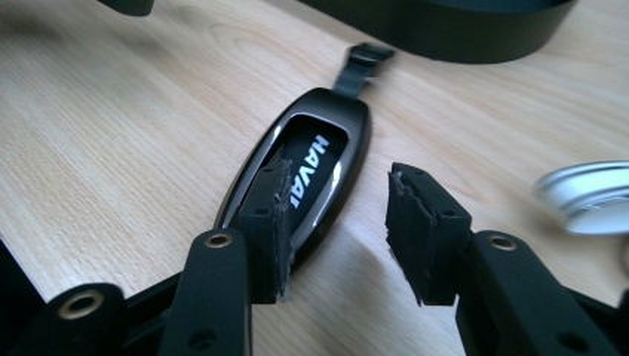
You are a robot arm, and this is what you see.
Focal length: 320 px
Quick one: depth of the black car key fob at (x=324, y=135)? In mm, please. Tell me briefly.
I'd estimate 129 mm.
